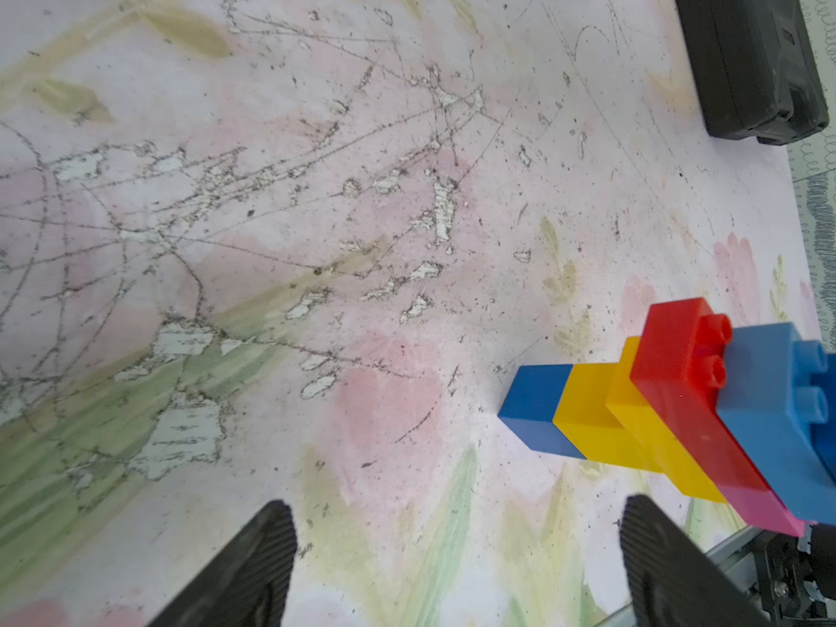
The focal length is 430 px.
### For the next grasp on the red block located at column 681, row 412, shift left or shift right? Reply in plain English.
Relative to the gripper, the red block located at column 681, row 412 is on the right.

